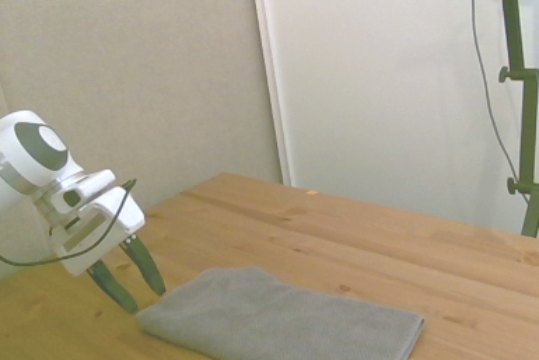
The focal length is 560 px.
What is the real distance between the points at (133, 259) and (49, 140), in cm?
21.2
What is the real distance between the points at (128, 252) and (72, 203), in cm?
10.9
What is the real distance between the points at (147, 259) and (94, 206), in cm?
11.4
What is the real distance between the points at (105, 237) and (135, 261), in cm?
5.6
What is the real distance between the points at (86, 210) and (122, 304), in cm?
17.7
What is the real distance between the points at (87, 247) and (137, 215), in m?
0.114
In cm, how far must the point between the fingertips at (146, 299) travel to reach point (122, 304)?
4.6
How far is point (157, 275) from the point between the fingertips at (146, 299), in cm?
5.5
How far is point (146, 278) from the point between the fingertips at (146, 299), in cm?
5.8
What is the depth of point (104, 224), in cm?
81.7
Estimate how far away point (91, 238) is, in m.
0.843
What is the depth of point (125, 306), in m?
0.879
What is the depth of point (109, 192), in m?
0.812
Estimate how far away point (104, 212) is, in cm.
80.5
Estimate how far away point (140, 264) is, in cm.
82.7
